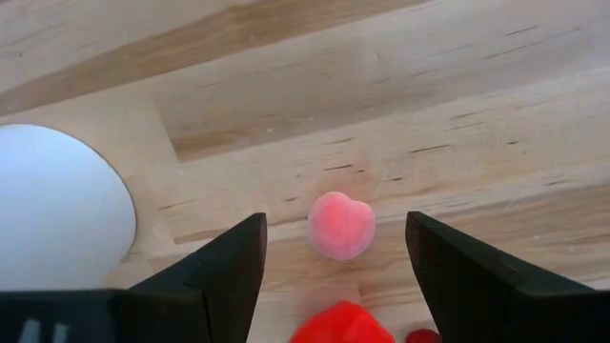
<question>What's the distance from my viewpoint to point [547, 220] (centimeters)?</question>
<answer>Roughly 16.6 cm</answer>
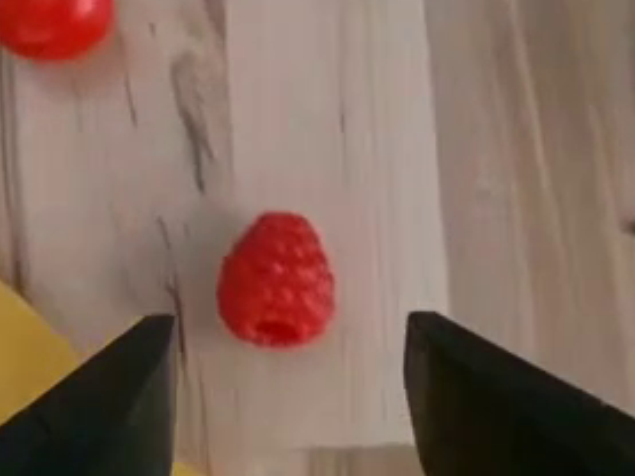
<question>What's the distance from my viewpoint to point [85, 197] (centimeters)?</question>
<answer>Roughly 15.8 cm</answer>
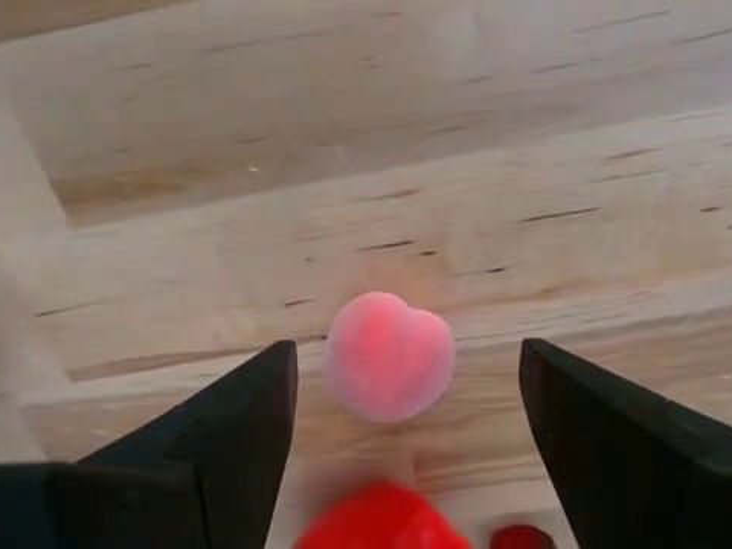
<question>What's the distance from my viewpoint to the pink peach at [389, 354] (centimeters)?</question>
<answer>Roughly 12.8 cm</answer>
